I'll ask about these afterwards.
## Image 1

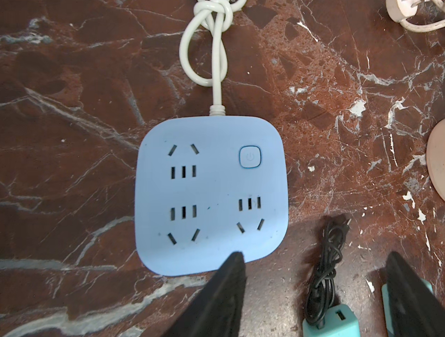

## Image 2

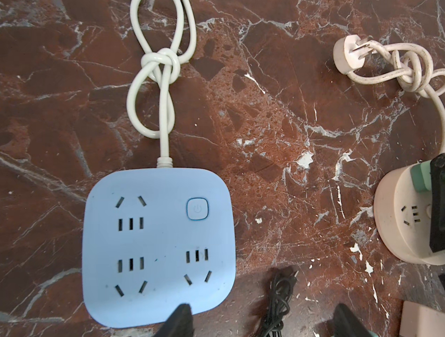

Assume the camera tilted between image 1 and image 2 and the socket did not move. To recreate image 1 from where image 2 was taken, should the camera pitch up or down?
down
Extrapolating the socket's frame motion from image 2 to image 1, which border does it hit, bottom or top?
top
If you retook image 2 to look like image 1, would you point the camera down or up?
down
